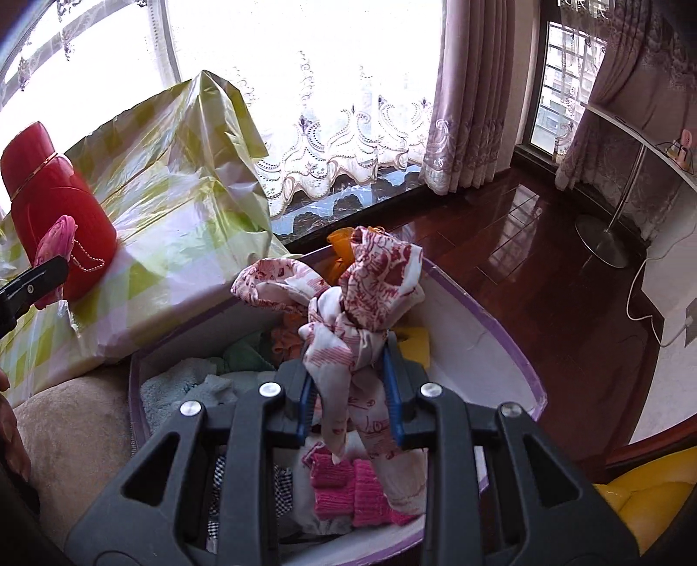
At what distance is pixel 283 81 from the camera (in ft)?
2.161

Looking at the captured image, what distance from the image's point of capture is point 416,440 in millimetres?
65

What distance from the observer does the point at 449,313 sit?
0.246m

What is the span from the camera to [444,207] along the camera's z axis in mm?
1248

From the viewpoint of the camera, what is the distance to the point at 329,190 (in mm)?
1078

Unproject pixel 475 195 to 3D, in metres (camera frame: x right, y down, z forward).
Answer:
(0.666, -0.410, 1.309)

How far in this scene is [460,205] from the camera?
1.257 metres

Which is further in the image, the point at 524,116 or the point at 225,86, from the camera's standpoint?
the point at 524,116

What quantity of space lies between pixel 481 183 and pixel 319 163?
812mm

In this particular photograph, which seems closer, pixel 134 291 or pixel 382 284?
pixel 382 284

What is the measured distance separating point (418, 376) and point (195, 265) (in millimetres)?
224

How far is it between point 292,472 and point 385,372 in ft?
0.553

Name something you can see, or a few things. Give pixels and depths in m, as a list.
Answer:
- loose knot (349, 305): 0.103 m

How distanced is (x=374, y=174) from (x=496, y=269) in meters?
0.643

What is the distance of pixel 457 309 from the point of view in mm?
235

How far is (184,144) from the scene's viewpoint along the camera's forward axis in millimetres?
355

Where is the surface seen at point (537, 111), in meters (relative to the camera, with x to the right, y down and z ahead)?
(1.287, -1.111, 1.275)
